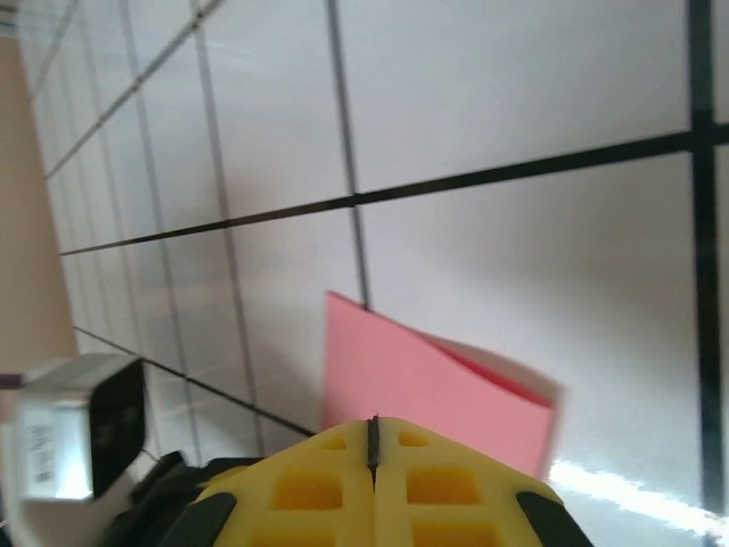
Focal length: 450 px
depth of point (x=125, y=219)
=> About 35.9 cm.
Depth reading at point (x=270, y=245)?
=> About 20.3 cm.
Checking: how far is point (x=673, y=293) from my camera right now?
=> About 9.1 cm.
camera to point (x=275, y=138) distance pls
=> About 18.6 cm.
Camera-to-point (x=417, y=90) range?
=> About 13.0 cm.
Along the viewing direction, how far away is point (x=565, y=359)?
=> About 11.1 cm.
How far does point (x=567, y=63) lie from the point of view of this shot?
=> About 9.9 cm.
